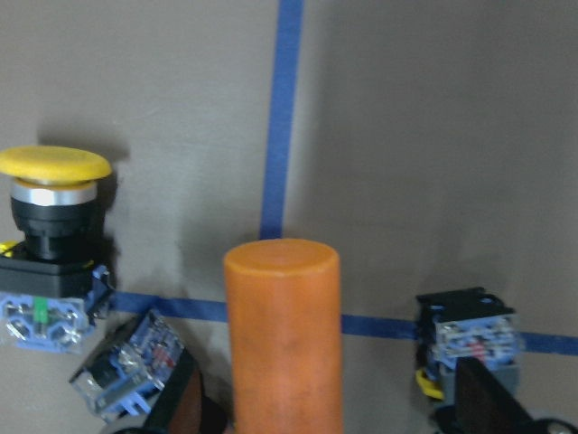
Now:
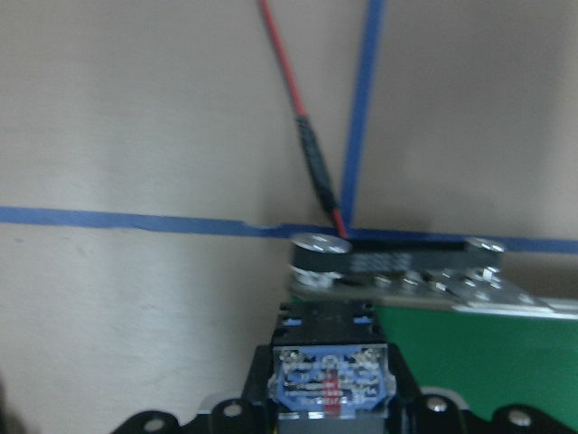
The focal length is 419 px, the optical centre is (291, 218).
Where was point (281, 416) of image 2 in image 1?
on the gripper
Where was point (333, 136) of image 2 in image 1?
out of view
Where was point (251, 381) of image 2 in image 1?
on the gripper
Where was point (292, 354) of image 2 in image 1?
moved
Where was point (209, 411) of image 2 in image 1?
on the gripper
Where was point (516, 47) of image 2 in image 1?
out of view
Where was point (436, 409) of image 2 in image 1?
on the gripper
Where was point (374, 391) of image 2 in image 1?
on the gripper
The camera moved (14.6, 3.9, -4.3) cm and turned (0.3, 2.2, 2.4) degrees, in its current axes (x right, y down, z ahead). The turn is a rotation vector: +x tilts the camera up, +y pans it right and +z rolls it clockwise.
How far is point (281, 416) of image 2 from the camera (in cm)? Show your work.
Match in image 1: it moves with the camera, so can't triangulate
Estimated depth ~ 11.5 cm
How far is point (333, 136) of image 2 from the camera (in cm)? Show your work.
Match in image 1: out of view, so can't triangulate
Estimated depth ~ 24.9 cm
